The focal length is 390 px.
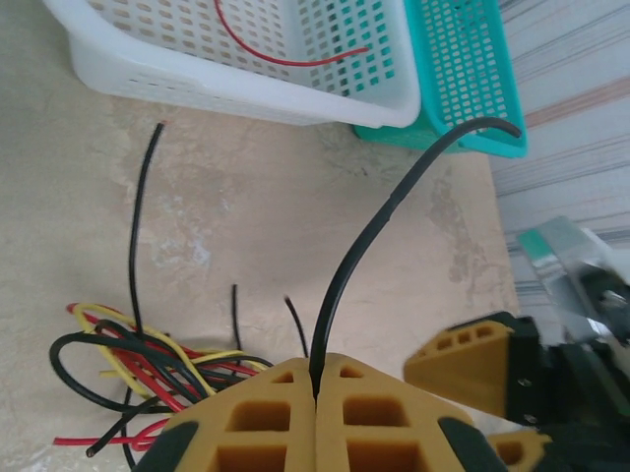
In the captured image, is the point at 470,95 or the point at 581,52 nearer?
the point at 470,95

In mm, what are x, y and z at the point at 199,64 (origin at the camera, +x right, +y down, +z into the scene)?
(-51, -77, 174)

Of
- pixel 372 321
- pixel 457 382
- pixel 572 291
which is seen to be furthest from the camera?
pixel 372 321

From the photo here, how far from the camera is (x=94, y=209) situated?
231 mm

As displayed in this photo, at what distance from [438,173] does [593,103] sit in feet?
1.060

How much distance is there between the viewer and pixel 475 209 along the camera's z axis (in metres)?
0.602

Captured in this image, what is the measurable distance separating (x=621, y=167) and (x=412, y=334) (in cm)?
46.9

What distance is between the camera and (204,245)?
0.909 ft

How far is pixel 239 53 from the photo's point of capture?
32.1 centimetres

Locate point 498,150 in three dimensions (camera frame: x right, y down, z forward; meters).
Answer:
(0.208, -0.091, 0.422)

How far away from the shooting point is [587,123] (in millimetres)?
629

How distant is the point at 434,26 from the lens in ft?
1.819

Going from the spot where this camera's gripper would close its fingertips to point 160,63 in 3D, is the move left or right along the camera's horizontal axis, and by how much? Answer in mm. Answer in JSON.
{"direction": "left", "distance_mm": 65}

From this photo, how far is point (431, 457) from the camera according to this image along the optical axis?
5.3 cm

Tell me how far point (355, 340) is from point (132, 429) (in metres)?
0.205

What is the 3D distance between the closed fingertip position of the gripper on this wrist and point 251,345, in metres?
0.207

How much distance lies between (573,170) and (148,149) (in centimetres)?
68.0

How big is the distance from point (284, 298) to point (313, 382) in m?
0.242

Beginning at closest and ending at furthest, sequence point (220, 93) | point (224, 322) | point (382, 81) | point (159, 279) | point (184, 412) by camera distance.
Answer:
1. point (184, 412)
2. point (220, 93)
3. point (159, 279)
4. point (224, 322)
5. point (382, 81)

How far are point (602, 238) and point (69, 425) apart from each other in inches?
29.35

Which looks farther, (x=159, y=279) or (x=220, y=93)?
(x=159, y=279)

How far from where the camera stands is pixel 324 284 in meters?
0.351

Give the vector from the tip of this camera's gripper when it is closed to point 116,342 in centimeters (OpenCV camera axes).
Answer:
(-9.8, 2.0, 9.7)

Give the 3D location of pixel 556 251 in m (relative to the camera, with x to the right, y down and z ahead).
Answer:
(0.096, 0.007, 0.148)

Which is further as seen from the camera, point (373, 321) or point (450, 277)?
point (450, 277)

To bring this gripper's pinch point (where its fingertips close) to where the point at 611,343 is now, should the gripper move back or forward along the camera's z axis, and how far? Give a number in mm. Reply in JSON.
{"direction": "forward", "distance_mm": 55}

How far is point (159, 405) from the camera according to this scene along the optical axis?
0.759 ft
